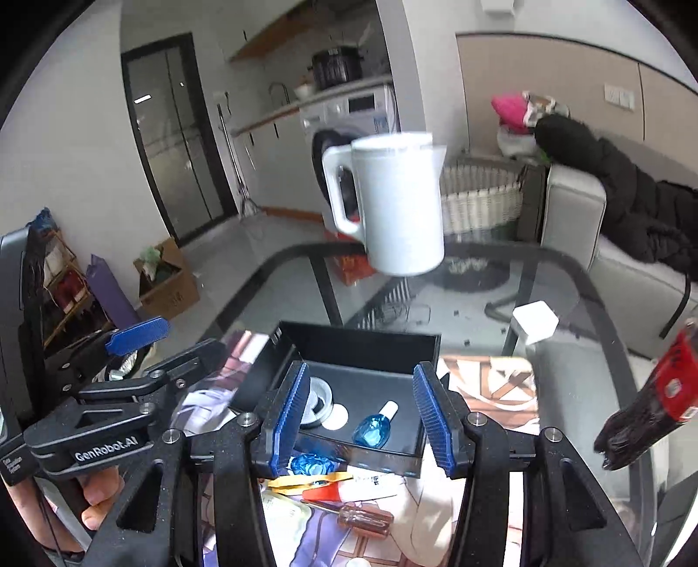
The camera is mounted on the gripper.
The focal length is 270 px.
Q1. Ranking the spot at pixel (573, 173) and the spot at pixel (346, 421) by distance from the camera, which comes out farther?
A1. The spot at pixel (573, 173).

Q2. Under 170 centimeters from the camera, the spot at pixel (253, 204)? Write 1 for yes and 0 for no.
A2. 0

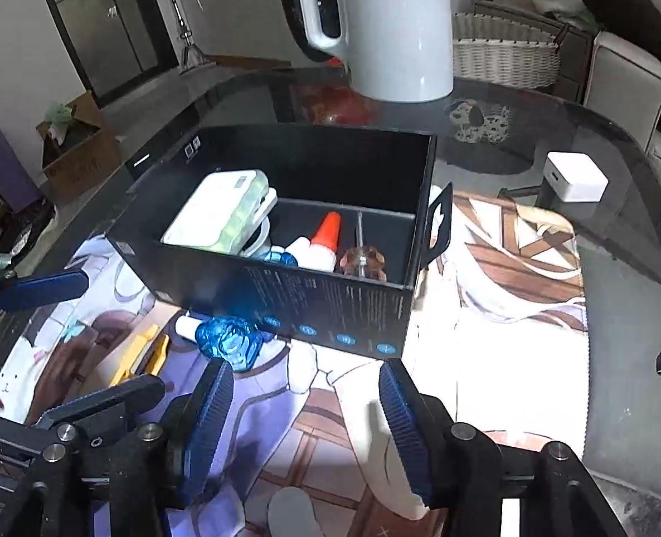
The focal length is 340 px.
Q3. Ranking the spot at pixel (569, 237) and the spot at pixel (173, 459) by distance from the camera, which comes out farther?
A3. The spot at pixel (569, 237).

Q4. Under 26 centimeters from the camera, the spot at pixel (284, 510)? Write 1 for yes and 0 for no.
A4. 1

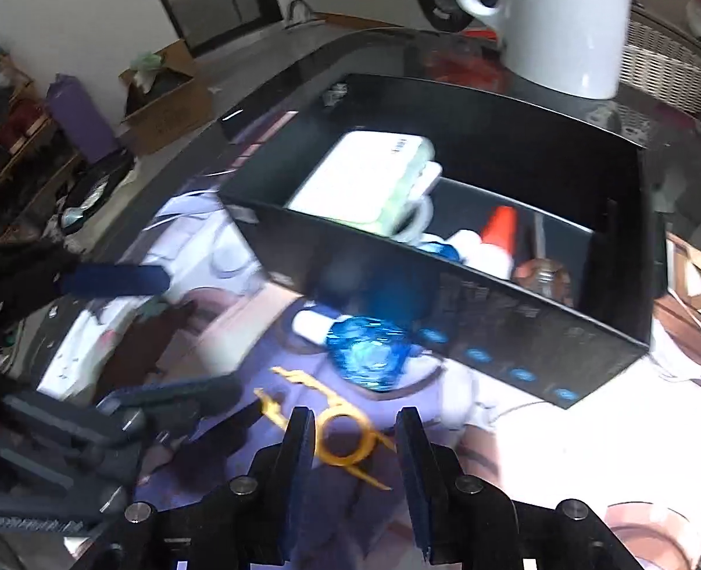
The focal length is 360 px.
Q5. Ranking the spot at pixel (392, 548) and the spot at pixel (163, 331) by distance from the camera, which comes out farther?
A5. The spot at pixel (163, 331).

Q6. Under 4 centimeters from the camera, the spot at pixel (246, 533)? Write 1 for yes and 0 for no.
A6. 0

